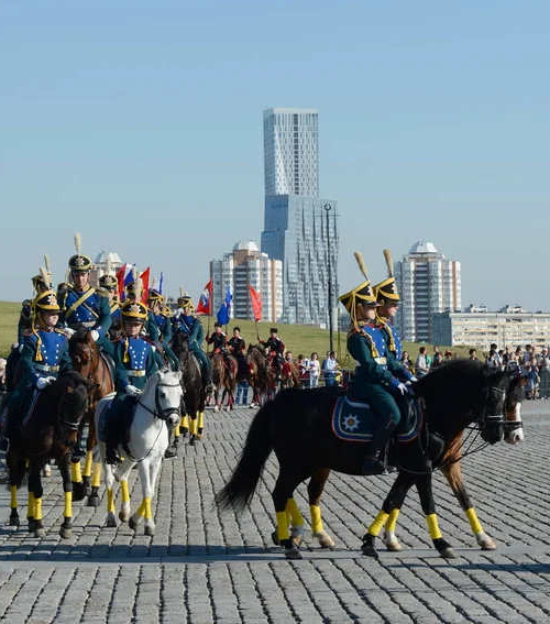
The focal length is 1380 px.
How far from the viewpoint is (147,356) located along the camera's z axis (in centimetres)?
1567

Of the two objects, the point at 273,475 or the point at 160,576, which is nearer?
the point at 160,576

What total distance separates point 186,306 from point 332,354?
22644mm

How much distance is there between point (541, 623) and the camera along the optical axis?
8874 millimetres

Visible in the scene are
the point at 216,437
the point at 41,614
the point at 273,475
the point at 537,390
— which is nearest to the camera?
the point at 41,614

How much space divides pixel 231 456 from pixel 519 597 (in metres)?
14.1

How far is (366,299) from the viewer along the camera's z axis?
12.8 metres

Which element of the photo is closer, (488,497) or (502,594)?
(502,594)

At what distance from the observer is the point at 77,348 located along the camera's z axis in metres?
17.3

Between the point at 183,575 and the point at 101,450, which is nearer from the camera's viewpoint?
the point at 183,575

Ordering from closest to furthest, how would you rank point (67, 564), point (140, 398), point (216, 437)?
point (67, 564) → point (140, 398) → point (216, 437)

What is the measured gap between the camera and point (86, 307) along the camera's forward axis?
61.7ft

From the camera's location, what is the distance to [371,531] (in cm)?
1220

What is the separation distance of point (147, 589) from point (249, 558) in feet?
5.82

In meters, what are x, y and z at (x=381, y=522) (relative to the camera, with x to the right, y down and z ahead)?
(0.95, 1.88, 12.33)

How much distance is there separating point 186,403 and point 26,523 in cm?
1030

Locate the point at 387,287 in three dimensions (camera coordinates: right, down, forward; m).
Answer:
(1.08, -0.23, 13.21)

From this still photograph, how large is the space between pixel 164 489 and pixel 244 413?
77.1ft

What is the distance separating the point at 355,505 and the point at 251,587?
5.65 m

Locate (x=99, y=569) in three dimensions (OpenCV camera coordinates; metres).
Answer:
(-1.48, 2.17, 11.63)

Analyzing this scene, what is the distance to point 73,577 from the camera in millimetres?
11229

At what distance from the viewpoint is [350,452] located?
12578 millimetres

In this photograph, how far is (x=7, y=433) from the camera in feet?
47.0
